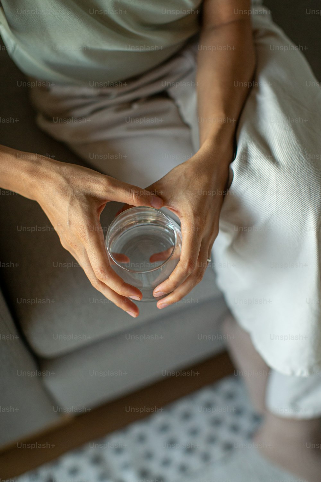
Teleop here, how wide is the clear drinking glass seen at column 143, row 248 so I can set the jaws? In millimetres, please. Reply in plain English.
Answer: Something like 76 mm.
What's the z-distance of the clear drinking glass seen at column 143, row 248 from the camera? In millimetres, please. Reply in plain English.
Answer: About 511 mm from the camera.
